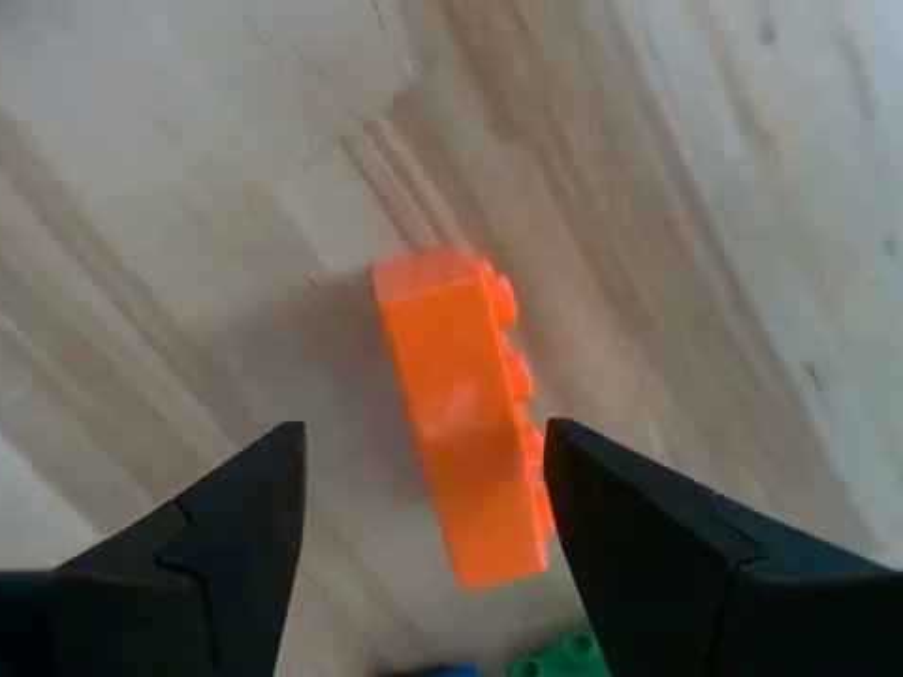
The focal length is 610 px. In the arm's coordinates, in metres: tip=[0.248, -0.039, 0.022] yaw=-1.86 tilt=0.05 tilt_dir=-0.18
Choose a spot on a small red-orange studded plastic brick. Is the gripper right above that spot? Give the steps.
Small red-orange studded plastic brick: pixel (448, 307)
Going straight down, the gripper lands at: (433, 440)
Offset right in the picture ≈ 0.002 m
Offset up in the picture ≈ 0.025 m
Picture right, in the arm's axes = (cos(yaw), sin(yaw)) = (cos(-1.86), sin(-1.86)) = (-0.285, -0.958)
Picture up, in the arm's axes = (-sin(yaw), cos(yaw)) = (0.958, -0.285)
Move = offset right × picture right + offset up × picture up = 0.002 × (-0.285, -0.958) + 0.025 × (0.958, -0.285) = (0.023, -0.009) m
New position = tip + move = (0.248, -0.039) + (0.023, -0.009) = (0.271, -0.048) m
Distance to move = √(0.023² + (-0.009)²) = 0.025 m
Lined up (within 0.02 m)? 0.025 ≥ 0.02, so no
